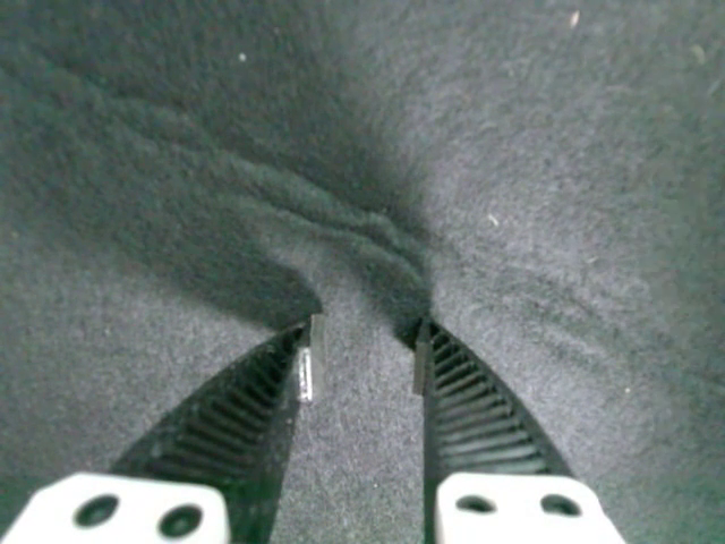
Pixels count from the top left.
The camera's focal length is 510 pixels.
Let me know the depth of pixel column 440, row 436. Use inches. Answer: ~3.6 in
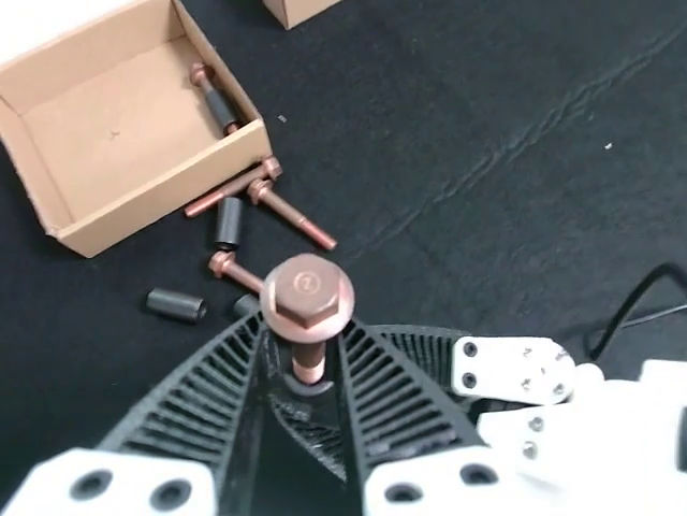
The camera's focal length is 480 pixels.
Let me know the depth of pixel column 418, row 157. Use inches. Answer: ~14.3 in
